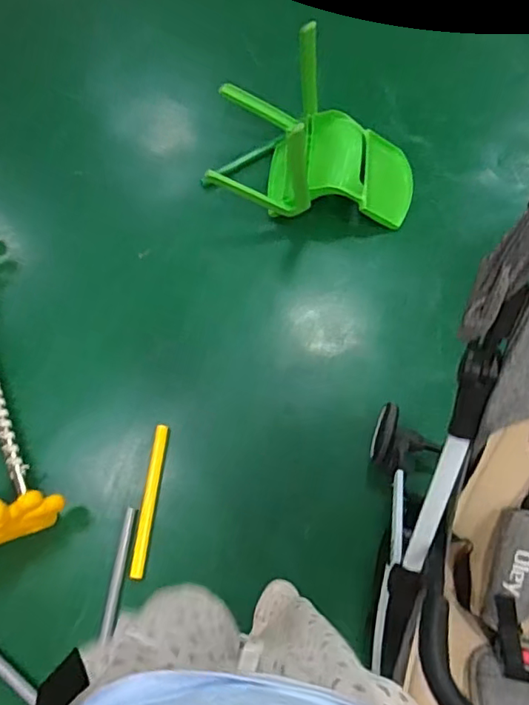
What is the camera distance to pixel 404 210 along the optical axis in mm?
1665

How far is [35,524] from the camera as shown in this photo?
1277mm

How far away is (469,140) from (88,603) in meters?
1.667

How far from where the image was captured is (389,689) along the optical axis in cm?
49.7

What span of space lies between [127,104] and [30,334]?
3.583 ft

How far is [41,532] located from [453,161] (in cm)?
155.3

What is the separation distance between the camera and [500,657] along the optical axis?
820 millimetres

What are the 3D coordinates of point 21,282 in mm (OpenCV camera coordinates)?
(-758, -218, 1711)

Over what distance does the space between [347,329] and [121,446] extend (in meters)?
0.668

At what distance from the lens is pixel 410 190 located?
1693mm

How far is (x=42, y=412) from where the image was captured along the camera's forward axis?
1.448 metres

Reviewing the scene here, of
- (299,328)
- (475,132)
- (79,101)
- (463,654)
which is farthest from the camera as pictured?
(79,101)

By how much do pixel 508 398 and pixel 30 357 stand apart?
1301mm

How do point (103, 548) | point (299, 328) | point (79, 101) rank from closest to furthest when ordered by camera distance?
point (103, 548), point (299, 328), point (79, 101)

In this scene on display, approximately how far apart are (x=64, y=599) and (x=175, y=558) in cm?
27.3

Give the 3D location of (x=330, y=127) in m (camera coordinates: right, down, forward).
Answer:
(0.189, -0.641, 1.566)

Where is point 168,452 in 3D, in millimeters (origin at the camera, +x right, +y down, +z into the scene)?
(-243, 252, 1391)

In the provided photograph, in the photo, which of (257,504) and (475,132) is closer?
(257,504)

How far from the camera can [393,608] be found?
98.7 centimetres

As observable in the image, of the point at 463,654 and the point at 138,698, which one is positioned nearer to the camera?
the point at 138,698

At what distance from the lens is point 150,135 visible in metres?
2.191

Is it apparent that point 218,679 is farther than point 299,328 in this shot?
No

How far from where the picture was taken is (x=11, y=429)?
138.9cm
